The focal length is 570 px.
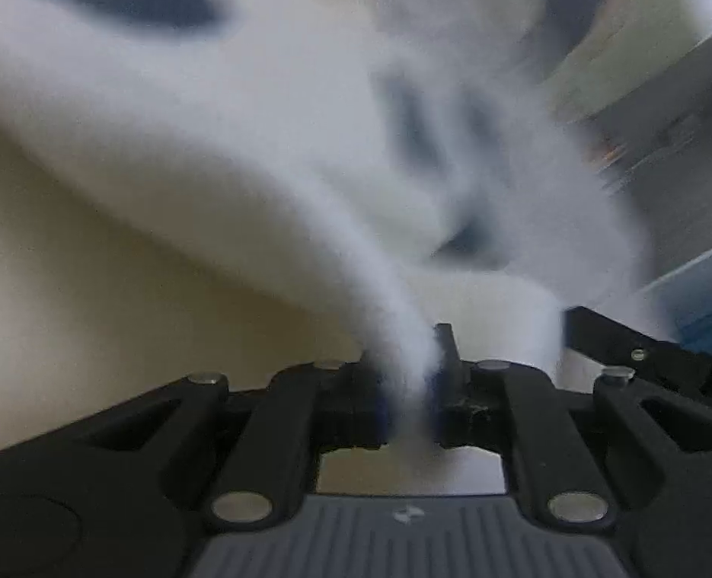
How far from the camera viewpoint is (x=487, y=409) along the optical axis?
0.309ft

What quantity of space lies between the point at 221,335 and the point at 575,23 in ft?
3.791

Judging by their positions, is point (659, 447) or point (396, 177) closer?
point (659, 447)

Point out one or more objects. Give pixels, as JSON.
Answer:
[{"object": "sweater", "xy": [122, 124]}]

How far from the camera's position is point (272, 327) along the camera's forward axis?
234 millimetres

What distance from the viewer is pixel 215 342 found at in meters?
0.212

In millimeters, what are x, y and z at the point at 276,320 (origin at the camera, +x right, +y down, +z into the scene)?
(-33, 13, 233)

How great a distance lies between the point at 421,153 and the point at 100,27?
250 mm

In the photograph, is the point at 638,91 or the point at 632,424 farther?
the point at 638,91

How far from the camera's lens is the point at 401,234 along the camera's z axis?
12.81 inches

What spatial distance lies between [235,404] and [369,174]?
0.224m

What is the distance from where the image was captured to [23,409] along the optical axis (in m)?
0.138

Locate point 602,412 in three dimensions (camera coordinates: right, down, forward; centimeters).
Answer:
(4.0, 2.2, 8.7)

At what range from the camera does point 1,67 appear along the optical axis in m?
0.124

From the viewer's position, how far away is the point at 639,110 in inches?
60.41

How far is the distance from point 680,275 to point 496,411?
72.00 inches

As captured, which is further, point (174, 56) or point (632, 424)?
point (174, 56)

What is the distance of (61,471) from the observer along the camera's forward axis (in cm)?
7.0
